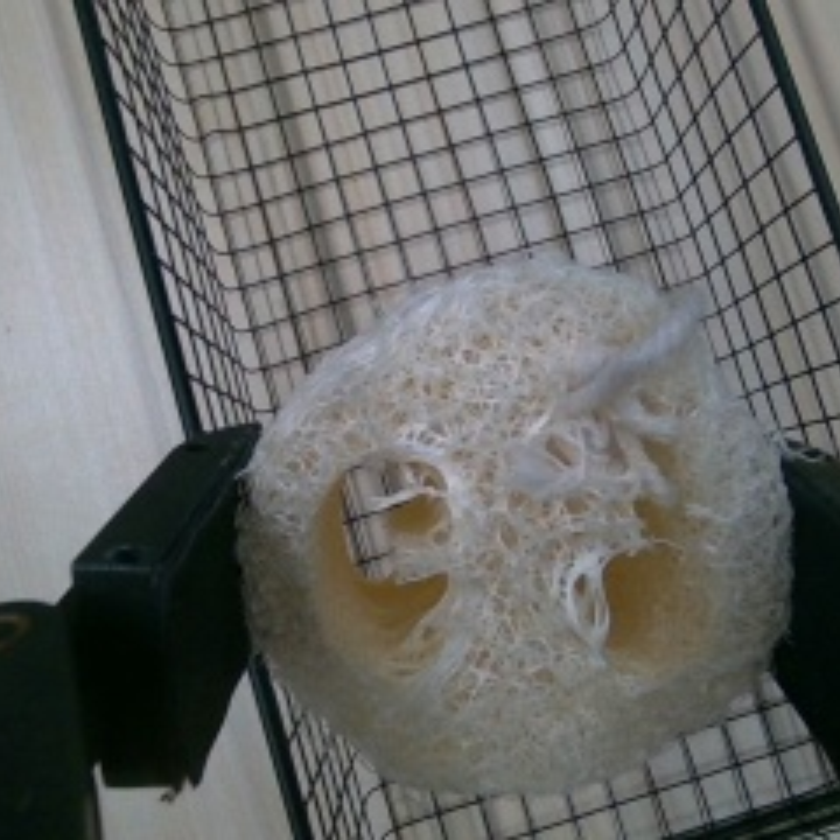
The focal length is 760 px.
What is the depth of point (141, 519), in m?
0.07
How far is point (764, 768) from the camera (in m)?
0.23
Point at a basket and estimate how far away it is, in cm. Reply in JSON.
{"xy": [257, 159], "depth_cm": 24.4}
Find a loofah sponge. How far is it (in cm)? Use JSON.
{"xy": [519, 526], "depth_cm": 7.3}
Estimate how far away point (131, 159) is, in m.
0.16
